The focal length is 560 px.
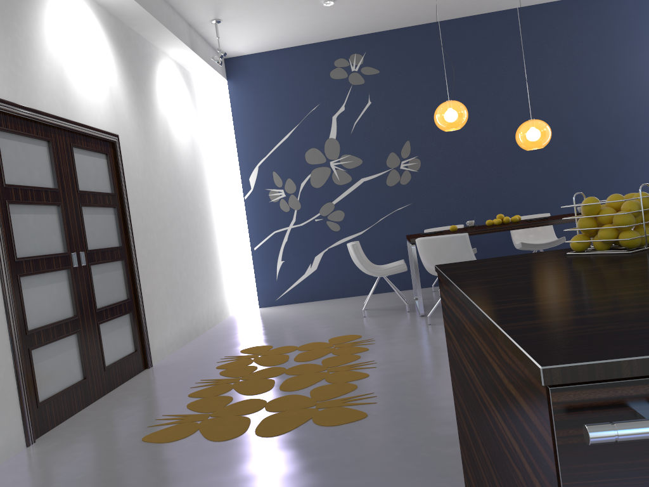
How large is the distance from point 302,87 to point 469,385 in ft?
22.4

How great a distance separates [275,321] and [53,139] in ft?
10.9

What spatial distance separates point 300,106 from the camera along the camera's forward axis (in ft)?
25.2

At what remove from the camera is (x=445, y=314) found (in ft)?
5.78

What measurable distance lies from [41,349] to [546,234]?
5.72m

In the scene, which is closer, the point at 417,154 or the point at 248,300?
the point at 417,154

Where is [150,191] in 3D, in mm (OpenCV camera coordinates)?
(-1687, -501, 5450)

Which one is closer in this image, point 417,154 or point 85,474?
point 85,474

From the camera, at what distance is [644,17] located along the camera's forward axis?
7.18 metres

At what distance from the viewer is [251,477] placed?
2.43 meters

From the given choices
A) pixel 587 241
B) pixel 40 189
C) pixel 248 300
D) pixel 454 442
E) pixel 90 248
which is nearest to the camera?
pixel 587 241

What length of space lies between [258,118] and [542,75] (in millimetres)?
3822

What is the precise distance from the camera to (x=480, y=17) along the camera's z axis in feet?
24.3

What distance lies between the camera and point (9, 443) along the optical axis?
3.10 m

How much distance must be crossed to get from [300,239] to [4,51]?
4.72 meters

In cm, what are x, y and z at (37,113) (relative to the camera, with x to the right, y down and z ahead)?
(-192, -87, 375)

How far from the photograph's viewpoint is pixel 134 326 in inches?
188

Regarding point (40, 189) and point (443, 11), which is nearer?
point (40, 189)

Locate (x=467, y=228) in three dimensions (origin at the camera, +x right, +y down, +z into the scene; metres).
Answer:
(1.57, -0.16, 6.17)

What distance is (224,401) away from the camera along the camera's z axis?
3.61 m

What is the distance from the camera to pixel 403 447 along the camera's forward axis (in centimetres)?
252

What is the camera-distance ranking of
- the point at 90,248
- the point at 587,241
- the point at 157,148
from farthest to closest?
the point at 157,148 > the point at 90,248 > the point at 587,241

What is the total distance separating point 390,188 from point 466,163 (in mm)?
1057
